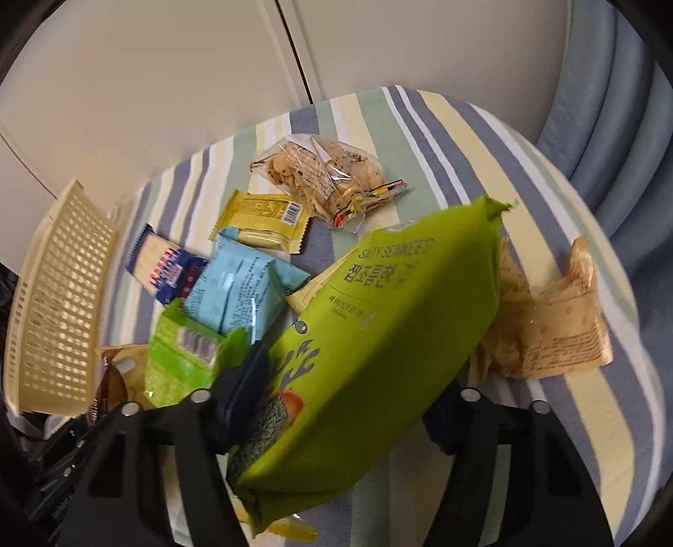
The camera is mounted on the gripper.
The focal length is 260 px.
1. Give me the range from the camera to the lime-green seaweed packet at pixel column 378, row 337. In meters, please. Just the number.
0.064
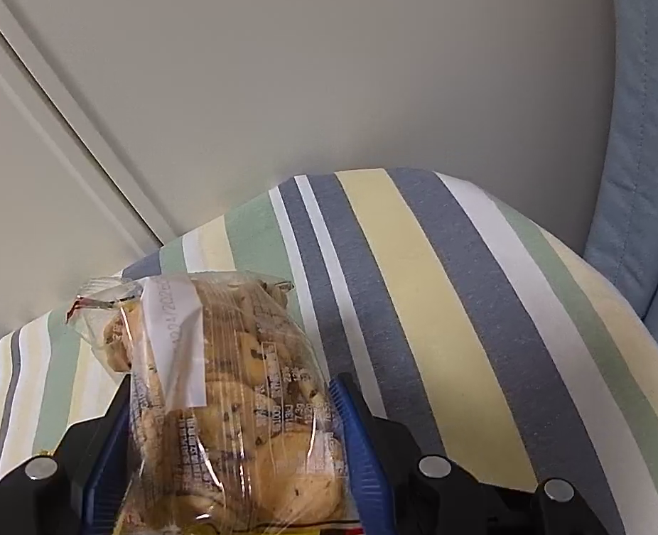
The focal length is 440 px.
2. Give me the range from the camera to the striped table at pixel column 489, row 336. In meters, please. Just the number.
0.184
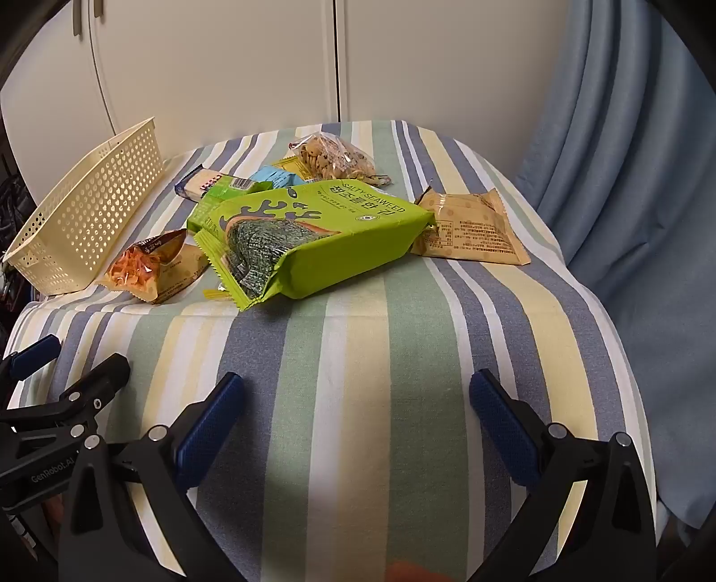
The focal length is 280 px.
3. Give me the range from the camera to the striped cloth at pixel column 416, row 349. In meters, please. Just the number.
0.126
